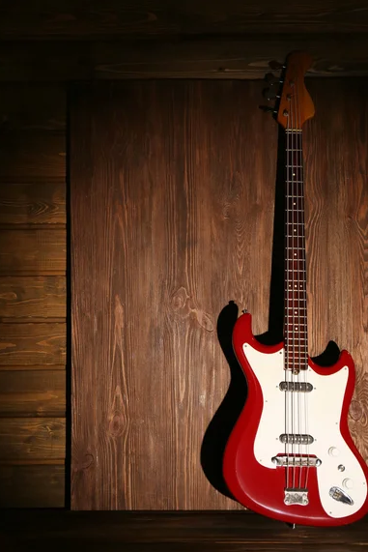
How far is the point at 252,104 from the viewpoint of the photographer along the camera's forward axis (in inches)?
68.1

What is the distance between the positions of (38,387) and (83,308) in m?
0.28

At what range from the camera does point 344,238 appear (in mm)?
1720

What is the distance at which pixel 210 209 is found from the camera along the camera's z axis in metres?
1.72

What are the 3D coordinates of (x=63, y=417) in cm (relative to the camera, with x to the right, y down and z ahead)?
(-37, 44, 173)

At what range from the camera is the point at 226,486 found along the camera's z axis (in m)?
1.68

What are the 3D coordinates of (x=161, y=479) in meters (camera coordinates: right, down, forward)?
(-0.07, 0.62, 1.70)

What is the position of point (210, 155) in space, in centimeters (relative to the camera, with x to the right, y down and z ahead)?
(8, -37, 173)

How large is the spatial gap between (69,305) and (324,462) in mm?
871

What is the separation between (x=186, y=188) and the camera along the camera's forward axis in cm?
172

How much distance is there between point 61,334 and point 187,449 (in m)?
0.52

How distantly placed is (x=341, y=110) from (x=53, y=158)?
35.8 inches

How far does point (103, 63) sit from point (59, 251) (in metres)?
0.60

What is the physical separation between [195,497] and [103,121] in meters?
1.19

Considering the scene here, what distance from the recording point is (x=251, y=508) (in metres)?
1.53

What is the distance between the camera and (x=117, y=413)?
170cm

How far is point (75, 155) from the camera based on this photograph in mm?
1721

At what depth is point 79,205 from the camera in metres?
1.71
